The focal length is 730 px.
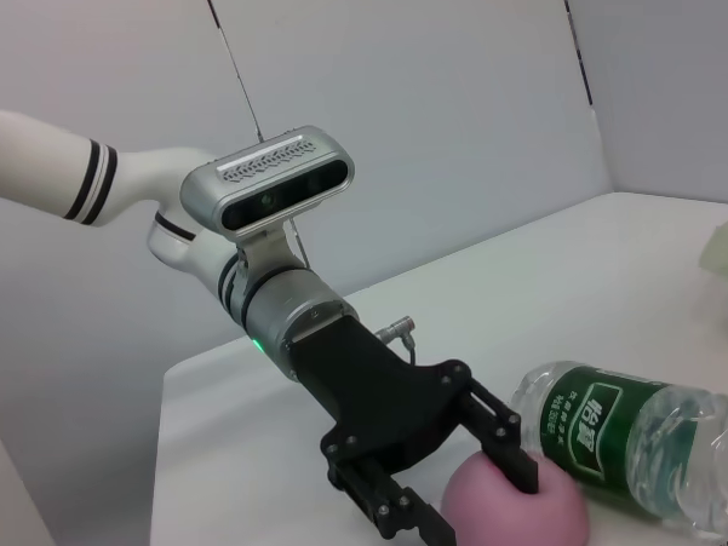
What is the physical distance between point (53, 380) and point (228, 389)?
25.8cm

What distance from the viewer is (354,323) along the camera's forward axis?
15.97 inches

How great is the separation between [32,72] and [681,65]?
667mm

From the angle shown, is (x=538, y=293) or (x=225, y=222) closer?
(x=225, y=222)

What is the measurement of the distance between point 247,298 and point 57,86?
472mm

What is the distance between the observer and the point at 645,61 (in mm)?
796

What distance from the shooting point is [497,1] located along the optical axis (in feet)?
2.869

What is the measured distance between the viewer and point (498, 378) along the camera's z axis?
1.768 ft

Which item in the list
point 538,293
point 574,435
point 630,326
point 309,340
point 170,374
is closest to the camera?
point 574,435

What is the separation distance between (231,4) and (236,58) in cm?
5.7

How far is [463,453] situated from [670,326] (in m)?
0.190

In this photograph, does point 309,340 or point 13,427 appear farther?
point 13,427

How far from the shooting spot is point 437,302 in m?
0.748

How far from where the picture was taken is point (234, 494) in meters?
0.502

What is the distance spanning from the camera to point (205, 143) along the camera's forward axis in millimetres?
831

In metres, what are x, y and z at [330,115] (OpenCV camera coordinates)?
(-0.040, -0.184, 0.857)

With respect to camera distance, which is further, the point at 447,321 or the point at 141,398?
the point at 141,398

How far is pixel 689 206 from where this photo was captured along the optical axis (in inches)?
30.75

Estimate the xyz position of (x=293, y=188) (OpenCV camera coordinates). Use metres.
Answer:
(-0.038, -0.046, 0.399)

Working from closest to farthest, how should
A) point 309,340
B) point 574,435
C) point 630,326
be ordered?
point 574,435 → point 309,340 → point 630,326

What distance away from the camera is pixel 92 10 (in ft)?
2.554

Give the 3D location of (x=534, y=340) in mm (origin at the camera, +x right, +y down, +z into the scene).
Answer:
(135, 54, 579)

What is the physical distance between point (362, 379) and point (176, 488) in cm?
24.2
